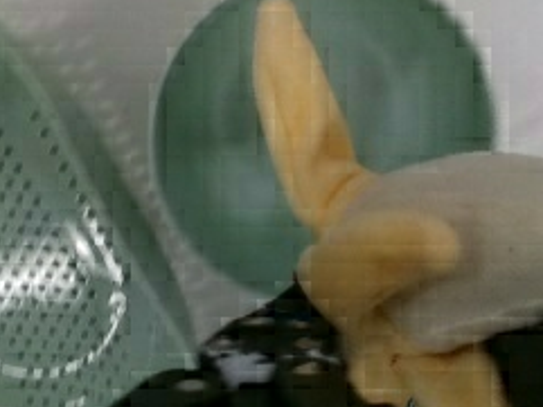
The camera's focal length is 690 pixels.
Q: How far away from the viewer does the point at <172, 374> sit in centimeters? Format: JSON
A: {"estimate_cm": 10.8}
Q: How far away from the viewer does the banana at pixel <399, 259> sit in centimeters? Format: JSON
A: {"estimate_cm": 13.8}
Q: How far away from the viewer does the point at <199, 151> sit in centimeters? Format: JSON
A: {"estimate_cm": 31.1}
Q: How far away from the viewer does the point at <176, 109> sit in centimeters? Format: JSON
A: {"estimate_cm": 31.2}
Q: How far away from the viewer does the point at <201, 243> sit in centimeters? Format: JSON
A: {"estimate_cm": 30.4}
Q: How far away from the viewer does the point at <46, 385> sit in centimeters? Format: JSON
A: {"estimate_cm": 28.8}
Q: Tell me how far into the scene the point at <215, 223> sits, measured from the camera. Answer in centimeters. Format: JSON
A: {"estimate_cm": 30.6}
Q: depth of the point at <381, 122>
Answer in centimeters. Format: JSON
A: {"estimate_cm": 30.9}
